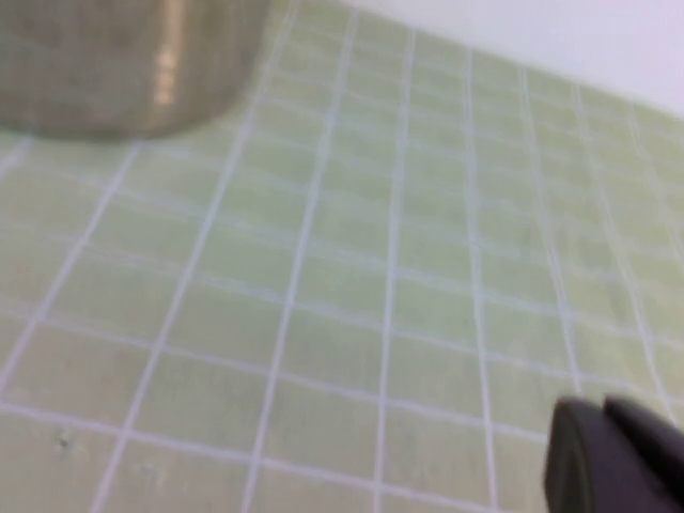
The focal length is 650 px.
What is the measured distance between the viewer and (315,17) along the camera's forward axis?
49.8 centimetres

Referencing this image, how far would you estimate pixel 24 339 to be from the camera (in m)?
0.248

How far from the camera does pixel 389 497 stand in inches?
9.76

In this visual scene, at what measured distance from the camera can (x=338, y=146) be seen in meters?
0.394

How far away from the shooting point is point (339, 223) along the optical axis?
1.140 feet

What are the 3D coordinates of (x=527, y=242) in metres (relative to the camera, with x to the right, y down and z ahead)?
(0.111, -0.017, 0.386)

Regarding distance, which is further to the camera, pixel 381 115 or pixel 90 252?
pixel 381 115

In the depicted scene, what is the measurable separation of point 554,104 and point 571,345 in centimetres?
25.1

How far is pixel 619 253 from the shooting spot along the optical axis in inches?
15.91

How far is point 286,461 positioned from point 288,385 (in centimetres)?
3.4

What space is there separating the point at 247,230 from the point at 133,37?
10.1 cm

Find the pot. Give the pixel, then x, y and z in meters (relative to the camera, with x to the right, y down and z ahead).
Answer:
(129,59), at (-0.097, -0.097, 0.300)

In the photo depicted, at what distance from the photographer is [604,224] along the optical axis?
422 mm

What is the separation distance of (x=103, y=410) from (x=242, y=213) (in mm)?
128

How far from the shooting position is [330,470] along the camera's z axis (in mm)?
248

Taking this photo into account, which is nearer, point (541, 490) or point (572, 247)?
point (541, 490)

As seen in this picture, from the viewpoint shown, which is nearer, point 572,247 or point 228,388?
point 228,388

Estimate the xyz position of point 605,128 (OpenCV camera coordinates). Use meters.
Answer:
(0.207, -0.111, 0.512)
